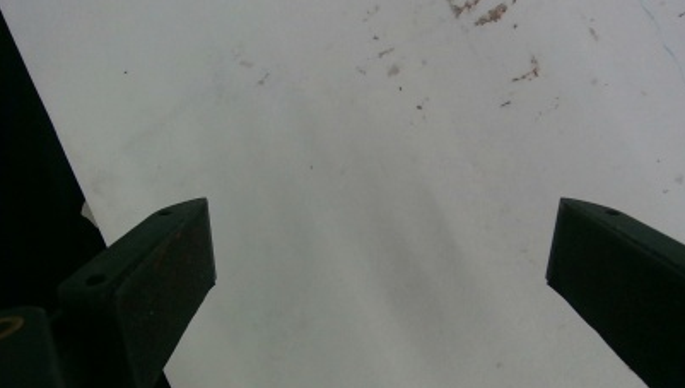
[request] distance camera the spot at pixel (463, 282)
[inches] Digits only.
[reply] 7.3
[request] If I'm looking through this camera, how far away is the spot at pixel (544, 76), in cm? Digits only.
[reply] 17.8
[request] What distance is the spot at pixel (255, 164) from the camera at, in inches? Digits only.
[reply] 7.8
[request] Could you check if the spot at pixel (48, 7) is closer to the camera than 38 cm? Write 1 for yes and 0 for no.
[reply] 1
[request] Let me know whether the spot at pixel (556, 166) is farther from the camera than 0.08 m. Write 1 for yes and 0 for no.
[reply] 1
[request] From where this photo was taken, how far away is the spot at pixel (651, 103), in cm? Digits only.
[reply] 17.2
